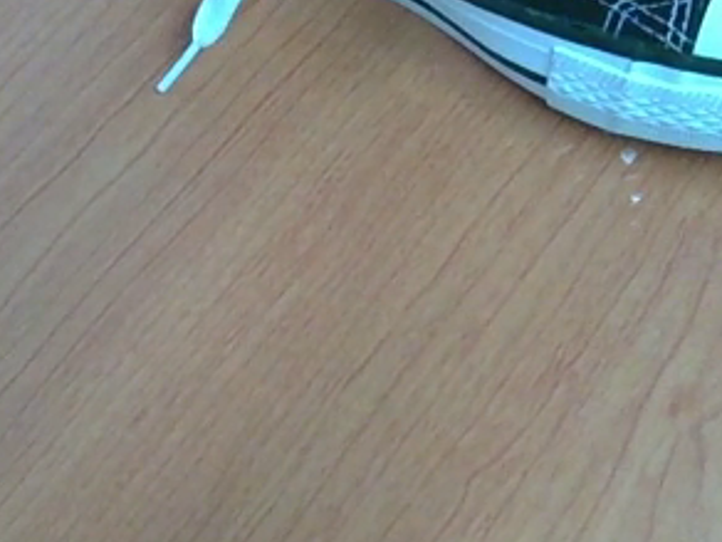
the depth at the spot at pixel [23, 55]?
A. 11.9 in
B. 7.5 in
A
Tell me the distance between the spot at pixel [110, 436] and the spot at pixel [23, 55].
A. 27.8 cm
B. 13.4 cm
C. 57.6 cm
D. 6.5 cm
B
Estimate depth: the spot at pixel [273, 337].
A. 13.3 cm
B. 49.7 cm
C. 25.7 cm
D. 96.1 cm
C
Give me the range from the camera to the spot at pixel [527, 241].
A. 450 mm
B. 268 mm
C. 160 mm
B
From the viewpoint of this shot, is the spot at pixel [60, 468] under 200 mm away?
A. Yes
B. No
B
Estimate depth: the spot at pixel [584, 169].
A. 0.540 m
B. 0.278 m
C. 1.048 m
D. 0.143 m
B
